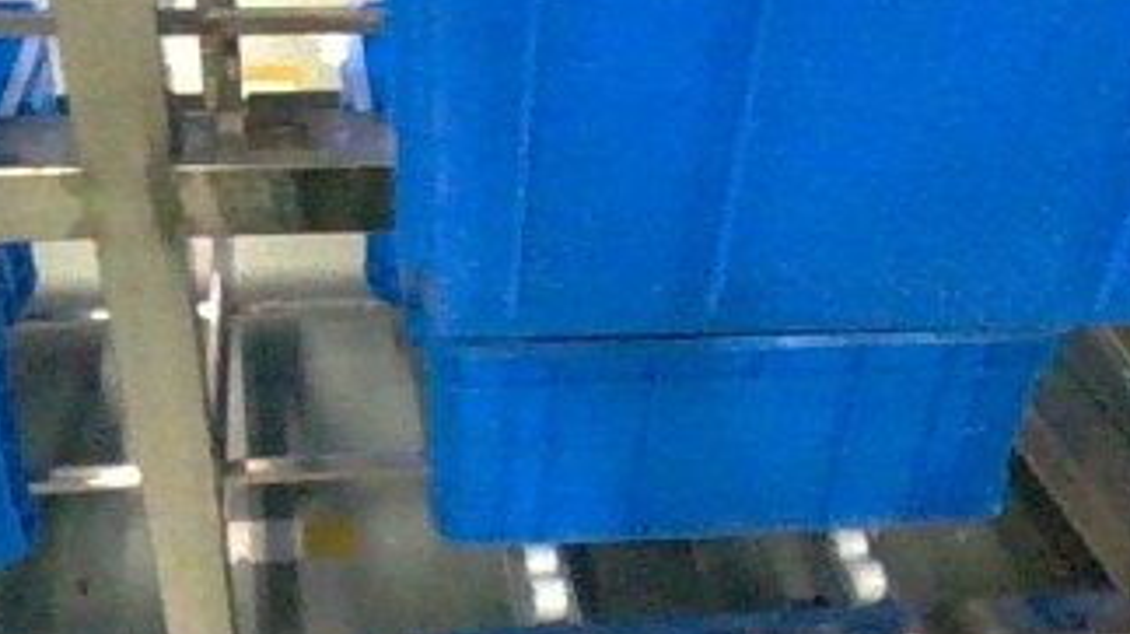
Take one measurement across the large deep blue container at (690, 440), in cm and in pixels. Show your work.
True size ≈ 39.5 cm
Edge pixels: (432, 443), (1013, 438)
Apparent size = √((1013 - 432)² + (443 - 438)²) = 581 px
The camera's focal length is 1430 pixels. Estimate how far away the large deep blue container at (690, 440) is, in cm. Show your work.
Distance from the camera = focal length × true size / apparent size = 1430 × 39.5 / 581 = 97.2 cm
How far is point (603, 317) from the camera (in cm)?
46.8
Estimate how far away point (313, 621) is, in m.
1.21
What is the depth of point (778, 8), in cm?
40.4
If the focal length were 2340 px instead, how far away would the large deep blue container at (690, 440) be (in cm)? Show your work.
Distance from the camera = focal length × true size / apparent size = 2340 × 39.5 / 581 = 159.1 cm
